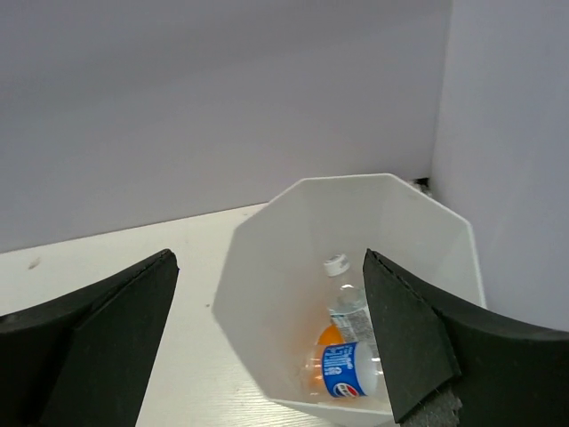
- Which is closer to the camera if you compare the point at <174, 40> and the point at <460, 263>?
= point at <460, 263>
- Which is closer to the camera if you compare the point at <472, 151> and the point at <109, 167>?
= point at <472, 151>
- Which is closer to the camera if you compare the point at <164, 154> and the point at <82, 87>?
= point at <82, 87>
- If I'm looking through this camera, how far away is the point at <465, 76>, in centimeters? Just the number.
= 45.7
- How far is the point at <472, 151> to the point at <82, 87>, in centimeters? Just the number.
= 57.8
